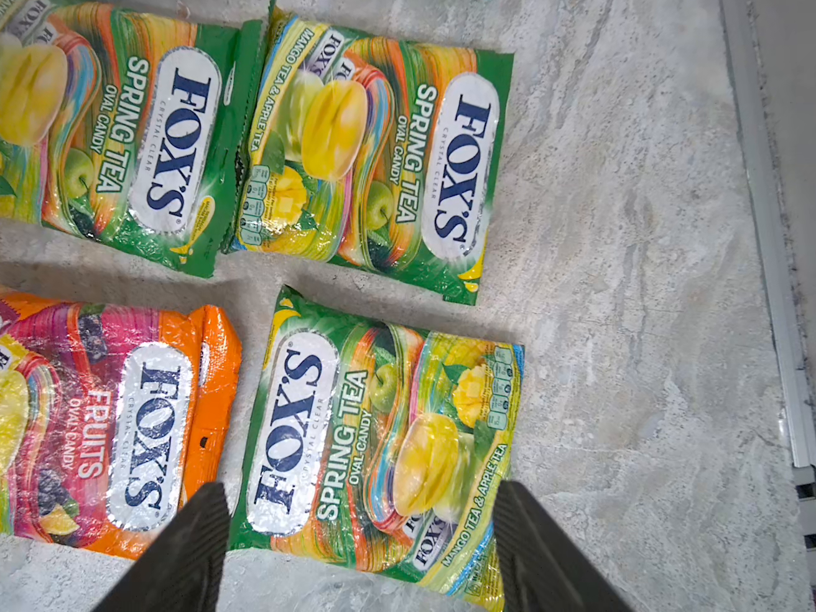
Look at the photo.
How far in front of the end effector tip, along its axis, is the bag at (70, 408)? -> 10.0 cm
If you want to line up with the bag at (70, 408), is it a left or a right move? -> left
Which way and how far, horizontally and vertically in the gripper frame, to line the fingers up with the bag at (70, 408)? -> left by 14.3 cm and down by 6.7 cm
